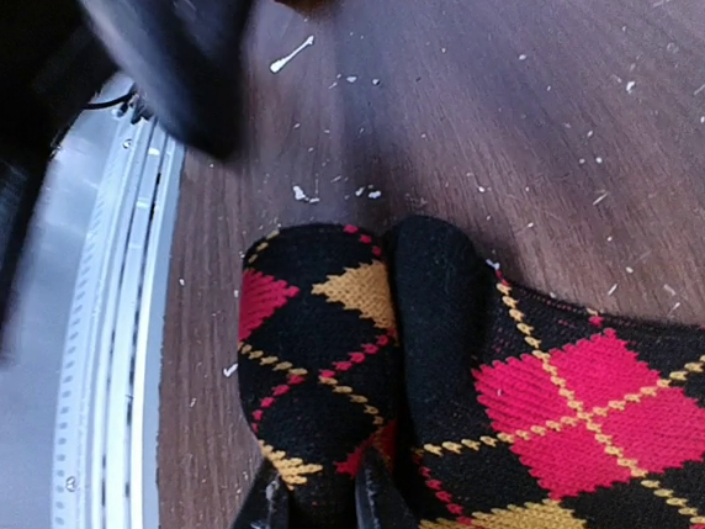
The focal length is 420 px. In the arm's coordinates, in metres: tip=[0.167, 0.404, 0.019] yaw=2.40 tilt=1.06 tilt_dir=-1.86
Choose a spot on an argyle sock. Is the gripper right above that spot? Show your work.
Argyle sock: at (318, 350)
Where the gripper would land: (362, 465)
Offset right in the image ≈ 0.015 m (as if seen from straight overhead; perspective puts the point's pixel left of the landing spot)
Offset up in the image ≈ 0.024 m
Image right, in the arm's axes = (cos(yaw), sin(yaw)) = (cos(2.40), sin(2.40)) = (-0.737, 0.675)
Image up, in the arm's axes = (-sin(yaw), cos(yaw)) = (-0.675, -0.737)
Move = offset right × image right + offset up × image up = 0.015 × (-0.737, 0.675) + 0.024 × (-0.675, -0.737) = (-0.027, -0.008) m
Goal = tip + move = (0.167, 0.404) + (-0.027, -0.008) = (0.140, 0.396) m
Length of the move = √((-0.027)² + (-0.008)²) = 0.028 m
Lined up (within 0.02 m)? 0.028 ≥ 0.02, so no
